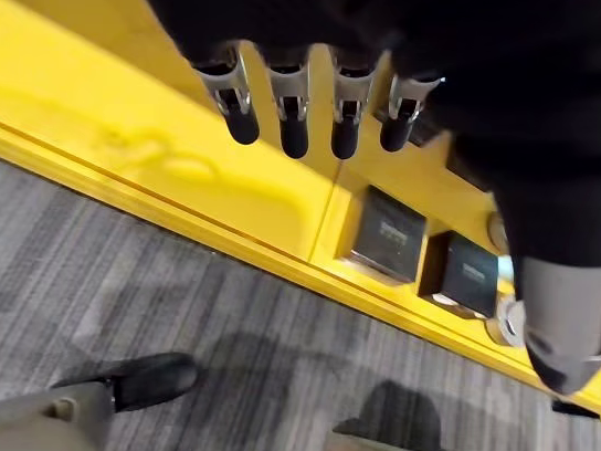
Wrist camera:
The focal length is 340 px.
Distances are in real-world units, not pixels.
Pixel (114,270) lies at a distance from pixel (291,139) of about 19.6 inches.
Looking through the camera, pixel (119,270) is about 22.5 inches away.
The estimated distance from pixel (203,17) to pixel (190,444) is 24.6 inches.
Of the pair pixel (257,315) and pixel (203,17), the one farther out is pixel (257,315).
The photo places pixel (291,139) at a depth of 7.2 inches.
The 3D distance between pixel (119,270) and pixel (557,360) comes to 23.9 inches.
